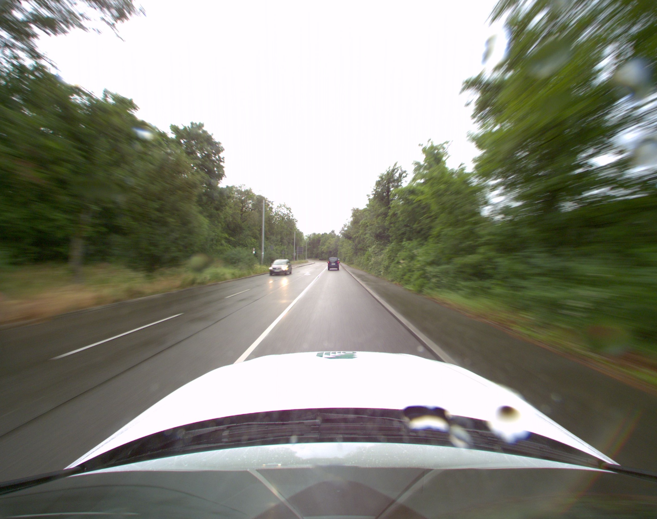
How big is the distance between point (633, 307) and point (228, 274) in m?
19.1

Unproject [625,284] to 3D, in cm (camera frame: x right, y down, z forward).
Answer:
(390, 35, 329)

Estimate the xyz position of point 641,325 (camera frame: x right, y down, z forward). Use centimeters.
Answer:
(447, 96, 357)

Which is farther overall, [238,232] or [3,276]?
[238,232]

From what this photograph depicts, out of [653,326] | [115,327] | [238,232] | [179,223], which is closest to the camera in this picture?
[653,326]

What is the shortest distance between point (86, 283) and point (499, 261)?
46.6 ft

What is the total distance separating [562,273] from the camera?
5.20 meters

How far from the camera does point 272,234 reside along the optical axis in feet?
212

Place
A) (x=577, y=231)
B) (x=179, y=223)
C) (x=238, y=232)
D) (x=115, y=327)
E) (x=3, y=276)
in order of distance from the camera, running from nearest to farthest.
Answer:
(x=3, y=276) < (x=115, y=327) < (x=577, y=231) < (x=179, y=223) < (x=238, y=232)

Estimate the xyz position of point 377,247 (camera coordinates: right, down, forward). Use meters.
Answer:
(4.50, -1.00, 24.97)

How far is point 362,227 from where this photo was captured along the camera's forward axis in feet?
126

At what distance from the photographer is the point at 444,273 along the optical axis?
9.38m

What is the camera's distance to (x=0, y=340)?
3.56m

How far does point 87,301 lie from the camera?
24.8 ft

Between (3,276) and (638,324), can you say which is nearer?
(638,324)

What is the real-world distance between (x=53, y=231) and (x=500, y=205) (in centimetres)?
2167

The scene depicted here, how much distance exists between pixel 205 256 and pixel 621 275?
3346 cm

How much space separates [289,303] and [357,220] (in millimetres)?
37859

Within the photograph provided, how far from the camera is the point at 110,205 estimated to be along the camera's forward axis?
10.2 metres

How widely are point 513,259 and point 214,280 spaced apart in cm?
1544

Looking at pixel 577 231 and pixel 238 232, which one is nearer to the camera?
pixel 577 231

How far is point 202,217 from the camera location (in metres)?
13.8

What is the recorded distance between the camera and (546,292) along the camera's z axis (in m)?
4.84
